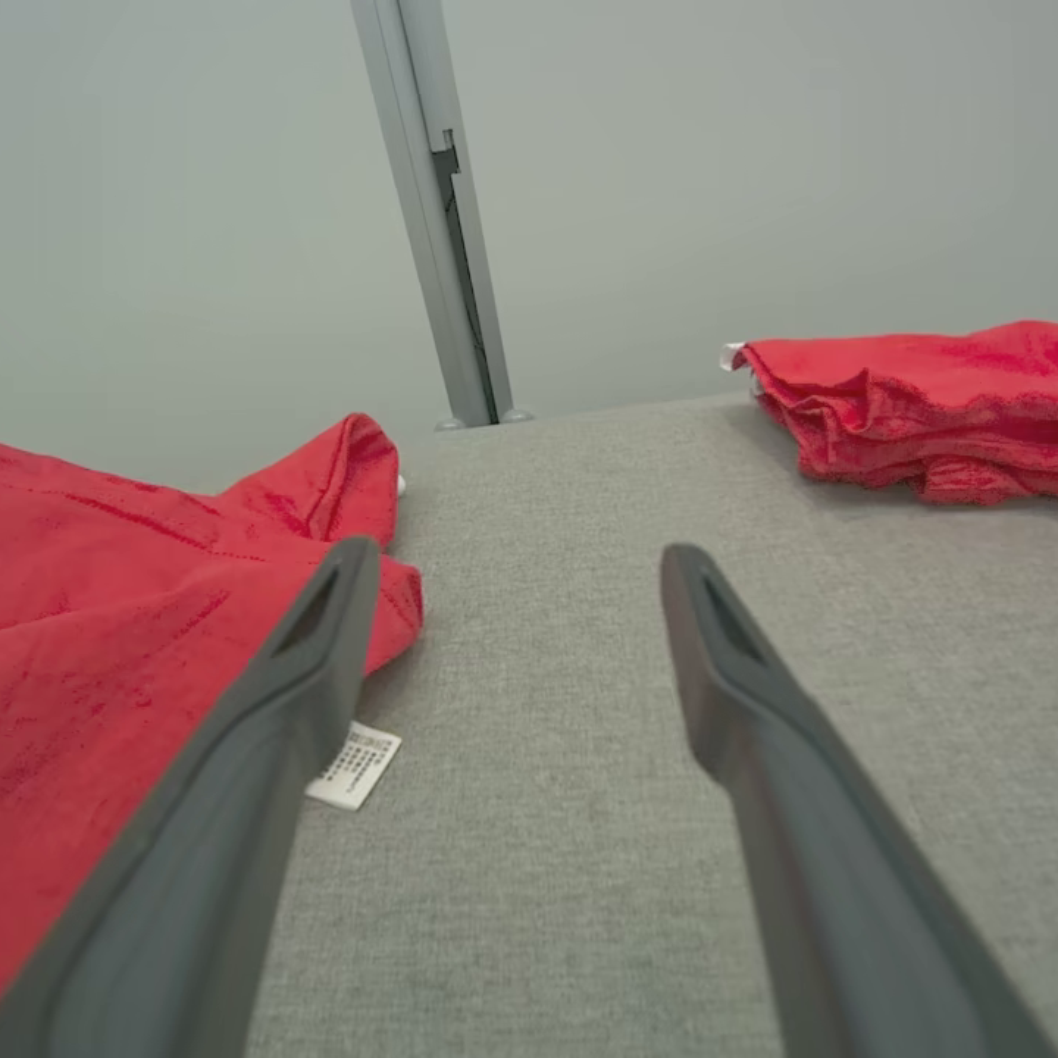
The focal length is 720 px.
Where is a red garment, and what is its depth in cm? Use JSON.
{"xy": [1023, 409], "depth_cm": 24.0}
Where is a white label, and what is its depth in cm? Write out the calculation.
Pixel: (371, 747)
Edges: (329, 803), (377, 731)
Span in the image = √((377 - 329)² + (803 - 731)²) = 87 px
Physical span ≈ 2.4 cm
Distance = focal length · physical span / span in the image = 720 · 2.4 / 87 = 19.9 cm
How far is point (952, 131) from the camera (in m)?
0.548
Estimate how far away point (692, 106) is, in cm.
55.3
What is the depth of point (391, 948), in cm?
16.6
